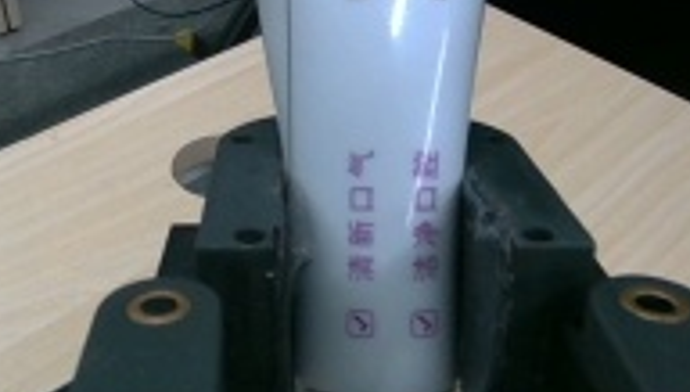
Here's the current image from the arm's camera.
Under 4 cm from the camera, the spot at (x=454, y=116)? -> No.
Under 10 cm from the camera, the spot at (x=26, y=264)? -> No.
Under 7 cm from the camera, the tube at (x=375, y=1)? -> No.
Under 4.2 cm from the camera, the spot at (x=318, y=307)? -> No.
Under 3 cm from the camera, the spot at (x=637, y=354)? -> No.
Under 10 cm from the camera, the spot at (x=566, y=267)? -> Yes.
